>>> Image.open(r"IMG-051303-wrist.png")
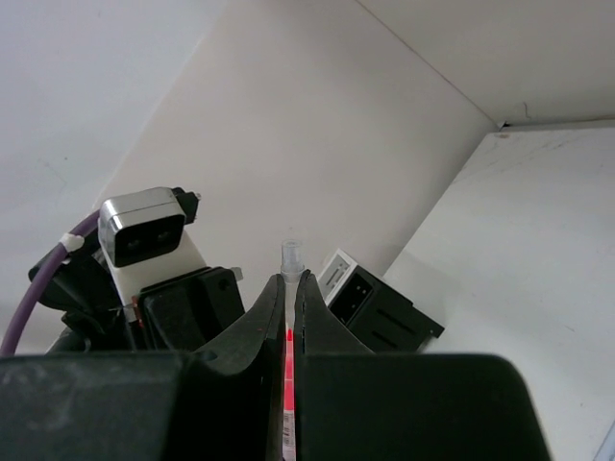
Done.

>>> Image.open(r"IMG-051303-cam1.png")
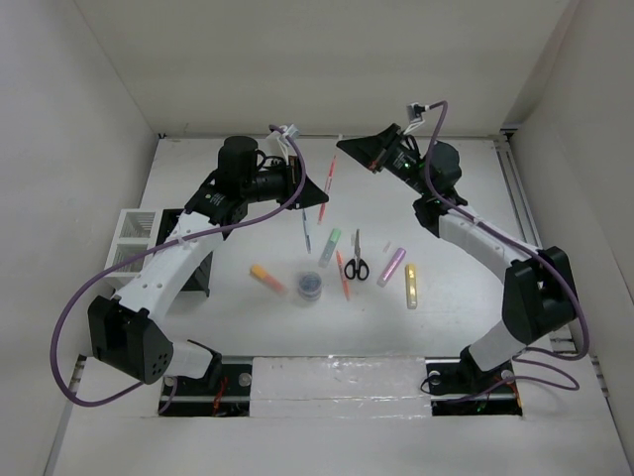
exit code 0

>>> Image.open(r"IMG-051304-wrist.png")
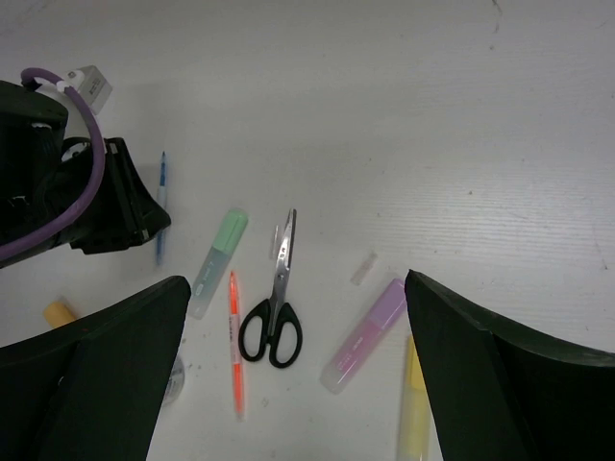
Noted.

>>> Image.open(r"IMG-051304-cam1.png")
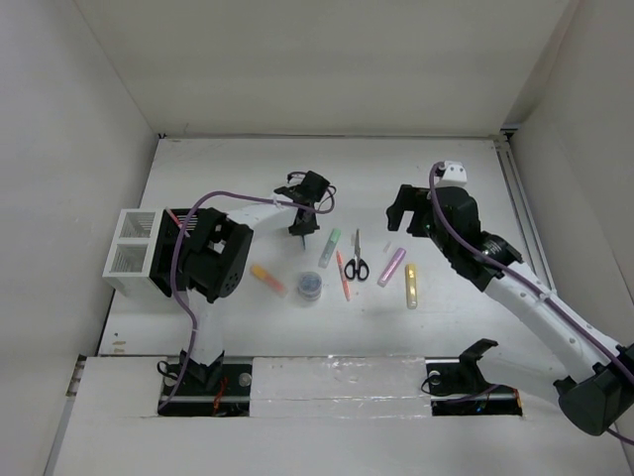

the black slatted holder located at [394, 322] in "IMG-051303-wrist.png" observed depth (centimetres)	54.1
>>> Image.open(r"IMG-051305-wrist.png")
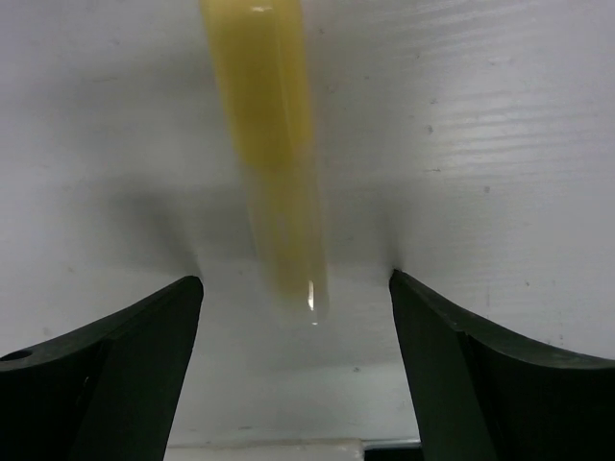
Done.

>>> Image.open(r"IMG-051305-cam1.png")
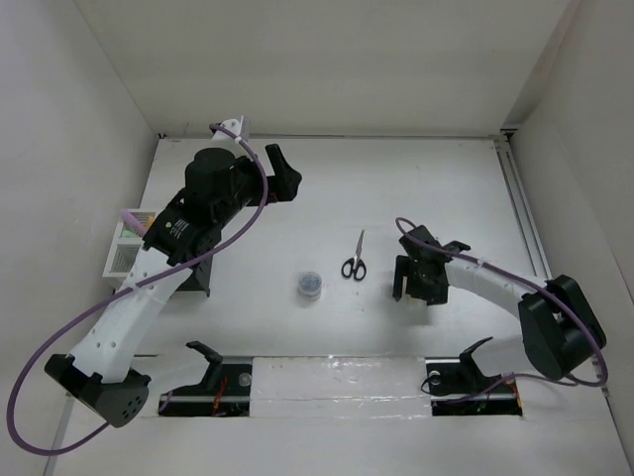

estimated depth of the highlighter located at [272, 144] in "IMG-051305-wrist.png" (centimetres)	11.5
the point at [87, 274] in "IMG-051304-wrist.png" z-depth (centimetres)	44.8
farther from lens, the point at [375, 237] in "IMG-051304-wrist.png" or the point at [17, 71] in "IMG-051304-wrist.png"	point at [17, 71] in "IMG-051304-wrist.png"
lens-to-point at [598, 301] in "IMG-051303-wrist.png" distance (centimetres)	40.0
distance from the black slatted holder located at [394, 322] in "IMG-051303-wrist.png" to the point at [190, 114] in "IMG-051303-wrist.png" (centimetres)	52.0
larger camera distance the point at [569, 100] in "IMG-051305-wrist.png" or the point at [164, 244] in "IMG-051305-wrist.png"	point at [164, 244] in "IMG-051305-wrist.png"
